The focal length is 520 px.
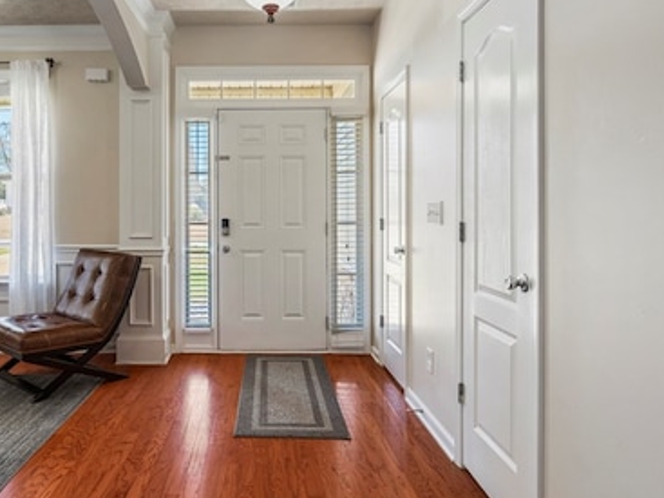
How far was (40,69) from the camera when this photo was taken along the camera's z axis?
3.67 meters

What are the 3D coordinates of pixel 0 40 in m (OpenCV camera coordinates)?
(-2.64, -1.66, 3.69)

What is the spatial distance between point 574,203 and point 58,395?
2.98m

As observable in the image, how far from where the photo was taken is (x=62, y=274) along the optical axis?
12.8ft

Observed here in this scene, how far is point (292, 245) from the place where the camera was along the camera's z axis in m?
4.10

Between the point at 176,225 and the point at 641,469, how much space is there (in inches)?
130

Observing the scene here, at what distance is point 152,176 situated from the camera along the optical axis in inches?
146

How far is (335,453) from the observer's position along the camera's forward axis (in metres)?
2.57

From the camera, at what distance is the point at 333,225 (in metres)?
4.17

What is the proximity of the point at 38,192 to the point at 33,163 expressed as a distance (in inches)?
8.9

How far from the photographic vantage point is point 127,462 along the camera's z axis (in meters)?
2.34

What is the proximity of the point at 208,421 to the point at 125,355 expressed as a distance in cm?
125

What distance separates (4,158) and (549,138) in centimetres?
390

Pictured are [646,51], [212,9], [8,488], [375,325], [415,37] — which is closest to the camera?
[646,51]

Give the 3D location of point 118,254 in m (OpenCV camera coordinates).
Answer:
(-1.53, 0.04, 3.53)

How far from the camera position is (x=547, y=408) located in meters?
1.79

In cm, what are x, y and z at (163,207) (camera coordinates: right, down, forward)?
(-128, -32, 376)

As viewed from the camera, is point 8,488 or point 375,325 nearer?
point 8,488

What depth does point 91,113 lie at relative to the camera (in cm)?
381

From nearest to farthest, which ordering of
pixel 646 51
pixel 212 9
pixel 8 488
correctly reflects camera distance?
pixel 646 51 → pixel 8 488 → pixel 212 9

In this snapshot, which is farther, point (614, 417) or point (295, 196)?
point (295, 196)

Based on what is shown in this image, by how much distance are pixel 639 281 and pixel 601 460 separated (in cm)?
50

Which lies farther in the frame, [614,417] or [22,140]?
[22,140]
